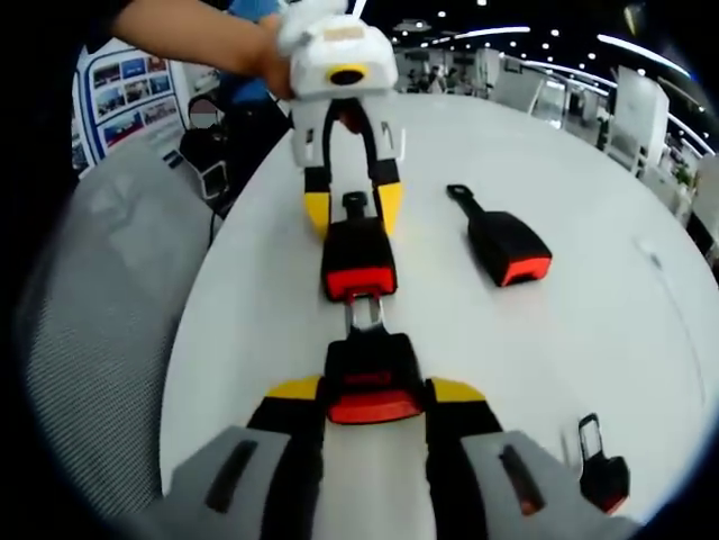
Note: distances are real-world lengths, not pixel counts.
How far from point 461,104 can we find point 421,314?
117.8 cm

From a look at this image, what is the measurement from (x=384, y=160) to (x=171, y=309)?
26.0cm

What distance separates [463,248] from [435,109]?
78.5 cm

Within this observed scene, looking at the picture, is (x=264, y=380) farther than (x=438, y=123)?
No

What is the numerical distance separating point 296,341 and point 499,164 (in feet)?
1.26

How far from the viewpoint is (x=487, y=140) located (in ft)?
1.35

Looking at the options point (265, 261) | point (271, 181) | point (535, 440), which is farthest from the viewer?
point (271, 181)

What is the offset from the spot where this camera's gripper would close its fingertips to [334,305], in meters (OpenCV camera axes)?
(-0.028, -0.040, 0.043)

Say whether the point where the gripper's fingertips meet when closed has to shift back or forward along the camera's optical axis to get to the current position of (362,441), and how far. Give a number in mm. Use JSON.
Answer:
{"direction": "back", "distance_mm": 21}

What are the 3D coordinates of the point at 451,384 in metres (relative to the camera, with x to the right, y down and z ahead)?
(0.039, 0.051, 0.098)

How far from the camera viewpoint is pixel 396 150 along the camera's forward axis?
177mm

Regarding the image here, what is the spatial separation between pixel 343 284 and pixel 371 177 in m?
0.10

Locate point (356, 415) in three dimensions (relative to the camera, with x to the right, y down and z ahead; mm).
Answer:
(-6, 69, 102)

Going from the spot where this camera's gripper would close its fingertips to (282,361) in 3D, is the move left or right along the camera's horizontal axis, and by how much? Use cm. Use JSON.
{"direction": "left", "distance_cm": 6.0}

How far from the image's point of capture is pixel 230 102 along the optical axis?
0.63 m

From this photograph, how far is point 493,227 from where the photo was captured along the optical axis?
0.550 ft

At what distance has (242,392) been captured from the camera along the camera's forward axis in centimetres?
12.7

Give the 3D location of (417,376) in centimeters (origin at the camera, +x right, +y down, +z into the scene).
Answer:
(2.5, 5.1, 11.2)

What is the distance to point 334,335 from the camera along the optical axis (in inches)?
5.97

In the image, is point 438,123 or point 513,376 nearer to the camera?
point 513,376

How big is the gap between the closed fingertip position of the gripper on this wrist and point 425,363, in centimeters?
3.2

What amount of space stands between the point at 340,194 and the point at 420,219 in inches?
4.32

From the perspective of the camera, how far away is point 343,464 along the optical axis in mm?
96

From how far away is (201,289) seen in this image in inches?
7.73

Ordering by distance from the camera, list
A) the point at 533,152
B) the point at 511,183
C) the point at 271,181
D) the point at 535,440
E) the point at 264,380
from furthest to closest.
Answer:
the point at 533,152
the point at 271,181
the point at 511,183
the point at 264,380
the point at 535,440

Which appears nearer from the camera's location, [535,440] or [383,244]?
[535,440]

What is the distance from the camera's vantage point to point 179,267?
21.0 centimetres
